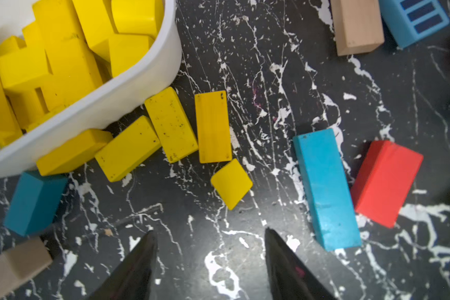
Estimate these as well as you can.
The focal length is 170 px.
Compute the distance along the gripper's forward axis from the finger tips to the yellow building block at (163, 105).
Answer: 3.7 inches.
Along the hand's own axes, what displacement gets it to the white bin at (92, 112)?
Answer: Left 3.4 inches / up 2.0 inches / forward 2.3 inches.
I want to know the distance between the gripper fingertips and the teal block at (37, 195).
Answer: 6.7 inches.
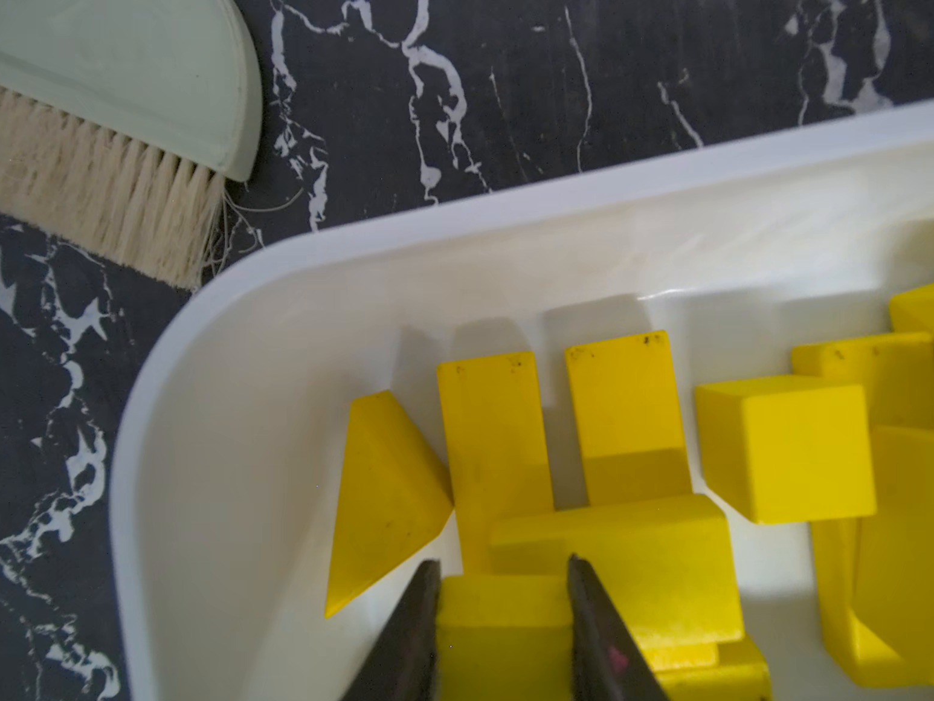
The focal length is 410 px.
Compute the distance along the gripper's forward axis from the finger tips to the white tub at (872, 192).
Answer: 0.7 inches.
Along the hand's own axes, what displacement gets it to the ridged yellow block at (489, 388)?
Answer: Left 0.2 inches / up 1.0 inches / forward 1.5 inches.
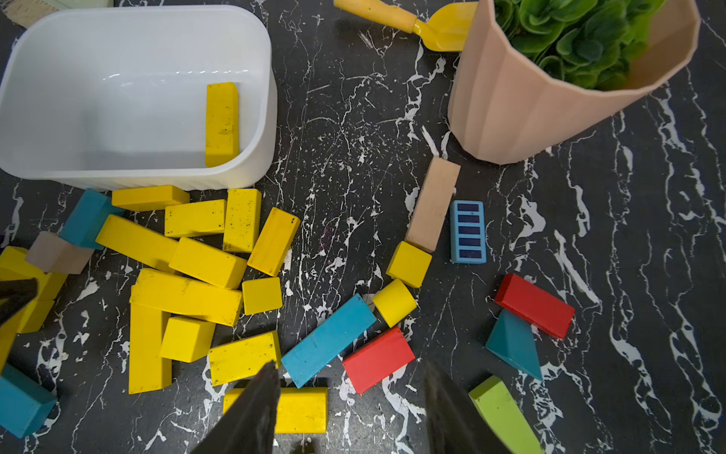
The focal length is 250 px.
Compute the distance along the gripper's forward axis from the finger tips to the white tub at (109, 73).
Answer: 10.5 inches.
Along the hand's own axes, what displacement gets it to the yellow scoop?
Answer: Right 4.2 inches / up 5.9 inches / forward 12.1 inches.
